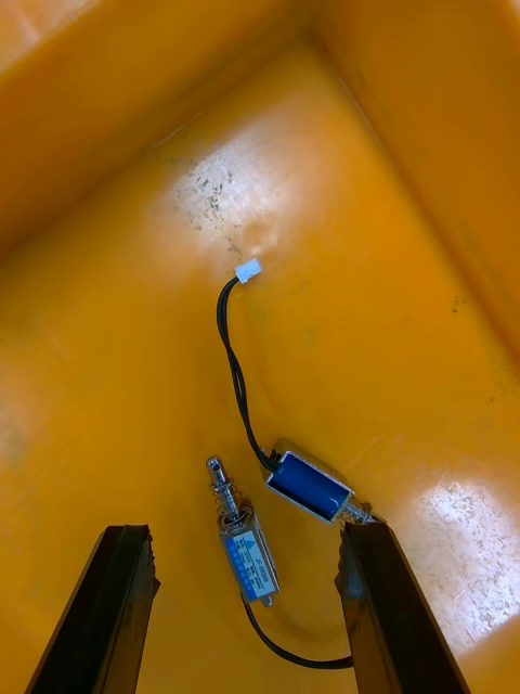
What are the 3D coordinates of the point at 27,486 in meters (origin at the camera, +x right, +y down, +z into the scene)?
(-0.081, 0.055, 0.154)

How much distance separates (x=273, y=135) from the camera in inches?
5.68

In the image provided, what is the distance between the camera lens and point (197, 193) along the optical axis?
145mm

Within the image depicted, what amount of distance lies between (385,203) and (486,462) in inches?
4.26

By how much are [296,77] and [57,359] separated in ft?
0.415

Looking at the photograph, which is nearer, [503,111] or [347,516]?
[503,111]

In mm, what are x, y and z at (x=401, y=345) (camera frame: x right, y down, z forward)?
(56, 3, 157)

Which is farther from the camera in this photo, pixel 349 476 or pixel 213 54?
pixel 349 476

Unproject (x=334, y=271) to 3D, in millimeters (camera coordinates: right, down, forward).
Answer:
(30, -23, 152)

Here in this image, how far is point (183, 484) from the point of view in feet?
0.518

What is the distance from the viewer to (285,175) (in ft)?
0.480

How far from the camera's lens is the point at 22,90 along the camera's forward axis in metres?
0.085

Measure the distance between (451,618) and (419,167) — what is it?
0.178 m

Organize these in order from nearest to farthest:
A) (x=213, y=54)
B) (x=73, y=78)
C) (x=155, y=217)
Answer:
(x=73, y=78) < (x=213, y=54) < (x=155, y=217)

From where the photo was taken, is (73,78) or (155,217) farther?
(155,217)

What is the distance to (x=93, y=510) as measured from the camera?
15.7 cm

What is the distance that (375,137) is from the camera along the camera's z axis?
147 mm

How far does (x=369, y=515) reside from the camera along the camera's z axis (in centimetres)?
15.7

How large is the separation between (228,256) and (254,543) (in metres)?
0.100

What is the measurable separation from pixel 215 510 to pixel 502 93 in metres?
0.155

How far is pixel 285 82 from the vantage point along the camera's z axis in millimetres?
142

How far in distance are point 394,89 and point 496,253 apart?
60 millimetres

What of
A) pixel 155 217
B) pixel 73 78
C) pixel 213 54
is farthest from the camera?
pixel 155 217
